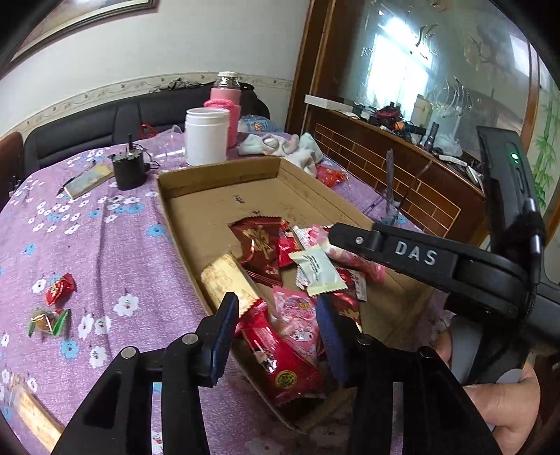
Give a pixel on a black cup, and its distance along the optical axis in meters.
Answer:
(130, 169), 0.270 meters

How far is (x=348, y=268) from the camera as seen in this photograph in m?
0.220

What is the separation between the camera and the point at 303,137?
1.381 feet

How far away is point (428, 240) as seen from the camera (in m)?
0.072

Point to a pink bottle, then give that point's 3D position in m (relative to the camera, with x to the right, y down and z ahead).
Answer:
(226, 105), at (-0.108, -0.291, 0.384)

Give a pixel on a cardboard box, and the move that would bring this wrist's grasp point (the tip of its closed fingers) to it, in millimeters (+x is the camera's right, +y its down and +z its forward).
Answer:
(217, 196), offset (-83, -98, 157)

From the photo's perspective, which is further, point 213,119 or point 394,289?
point 213,119

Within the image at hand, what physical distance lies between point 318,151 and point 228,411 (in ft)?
1.511

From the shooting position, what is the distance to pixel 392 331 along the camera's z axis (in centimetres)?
17.4

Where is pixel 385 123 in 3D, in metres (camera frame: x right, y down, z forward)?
(0.521, -0.565, 0.825)

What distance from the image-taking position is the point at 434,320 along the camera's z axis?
7.35 inches

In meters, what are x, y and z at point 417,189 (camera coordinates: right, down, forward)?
(0.580, -0.212, 0.732)

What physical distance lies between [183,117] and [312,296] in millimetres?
1386

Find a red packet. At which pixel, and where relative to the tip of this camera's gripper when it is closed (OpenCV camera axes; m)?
(280, 357), offset (0.002, 0.034, -0.016)

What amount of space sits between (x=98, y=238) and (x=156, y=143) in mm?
339

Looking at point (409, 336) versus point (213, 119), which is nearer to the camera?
point (409, 336)

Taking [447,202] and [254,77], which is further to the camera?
[254,77]

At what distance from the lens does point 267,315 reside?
13.7cm

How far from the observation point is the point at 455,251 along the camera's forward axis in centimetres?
6.1

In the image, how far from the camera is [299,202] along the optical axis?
311 millimetres

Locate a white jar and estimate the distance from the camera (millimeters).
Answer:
(207, 136), 331 millimeters

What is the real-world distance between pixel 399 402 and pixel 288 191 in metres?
0.312
